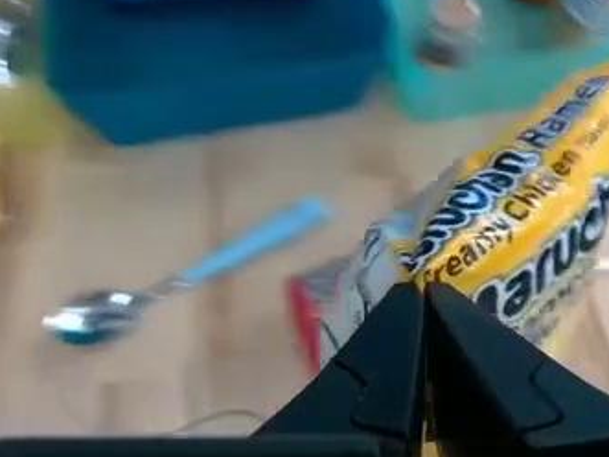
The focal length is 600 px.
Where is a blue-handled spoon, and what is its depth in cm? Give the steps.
Location: (98, 316)
Edge pixels: (54, 333), (325, 218)
Size in pixels = √((325 - 54)² + (333 - 218)²) = 294 px
Real size ≈ 15.3 cm
Depth = focal length × real size / size in pixels = 600 × 15.3 / 294 = 31.2 cm
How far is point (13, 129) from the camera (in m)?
0.344
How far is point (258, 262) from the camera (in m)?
0.340
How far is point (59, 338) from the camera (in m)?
0.301
